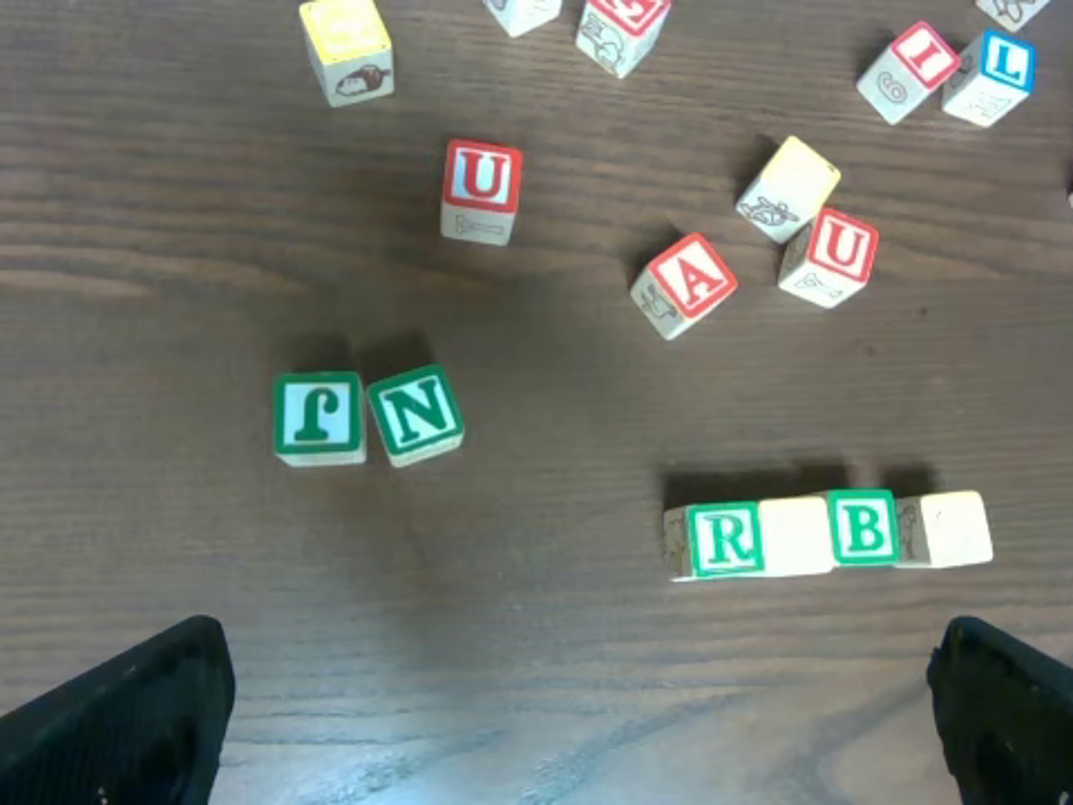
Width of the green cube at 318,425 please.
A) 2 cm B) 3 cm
B)
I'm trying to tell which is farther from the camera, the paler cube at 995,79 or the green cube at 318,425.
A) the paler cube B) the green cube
A)
